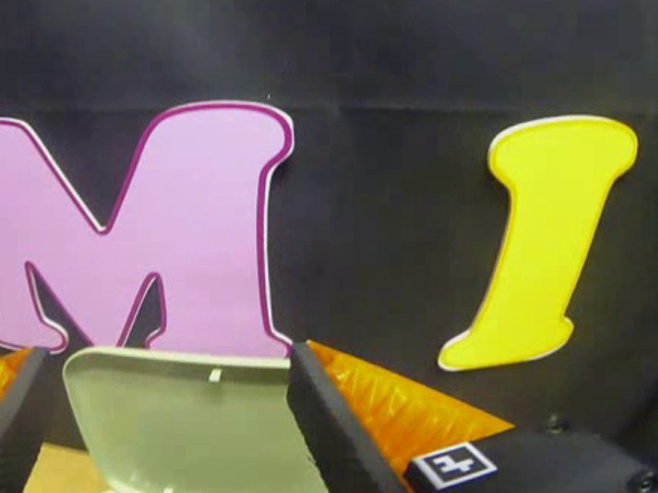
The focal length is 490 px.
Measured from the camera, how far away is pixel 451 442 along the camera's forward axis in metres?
0.099

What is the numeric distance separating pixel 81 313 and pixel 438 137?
37.6 cm

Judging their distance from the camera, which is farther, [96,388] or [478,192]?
[478,192]

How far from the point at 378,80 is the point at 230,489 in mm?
344

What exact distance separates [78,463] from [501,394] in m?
0.616

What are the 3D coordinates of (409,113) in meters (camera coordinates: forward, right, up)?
(0.361, 0.067, 0.112)

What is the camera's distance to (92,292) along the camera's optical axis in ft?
1.370

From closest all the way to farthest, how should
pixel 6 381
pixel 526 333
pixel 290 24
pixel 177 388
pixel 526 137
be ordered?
pixel 6 381, pixel 177 388, pixel 290 24, pixel 526 137, pixel 526 333

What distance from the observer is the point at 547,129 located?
364 millimetres

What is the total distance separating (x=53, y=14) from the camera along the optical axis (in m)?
0.310

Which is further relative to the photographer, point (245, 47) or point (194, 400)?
point (245, 47)

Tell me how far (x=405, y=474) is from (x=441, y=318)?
0.377 metres

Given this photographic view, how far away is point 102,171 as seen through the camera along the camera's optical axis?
366mm

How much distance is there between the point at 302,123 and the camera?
0.361 metres

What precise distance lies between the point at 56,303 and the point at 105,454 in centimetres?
22.3

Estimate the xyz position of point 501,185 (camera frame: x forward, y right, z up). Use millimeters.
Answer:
(388, 149, 49)

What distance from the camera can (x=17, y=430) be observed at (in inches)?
3.67

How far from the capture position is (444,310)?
44.9 cm

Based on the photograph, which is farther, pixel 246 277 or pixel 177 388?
pixel 246 277

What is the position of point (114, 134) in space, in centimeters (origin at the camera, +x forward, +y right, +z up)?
(35.4, -17.3, 10.3)

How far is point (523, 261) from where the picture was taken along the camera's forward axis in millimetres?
423

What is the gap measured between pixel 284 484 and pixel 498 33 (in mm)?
390

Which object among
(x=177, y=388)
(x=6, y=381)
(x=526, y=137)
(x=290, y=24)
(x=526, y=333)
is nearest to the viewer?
(x=6, y=381)
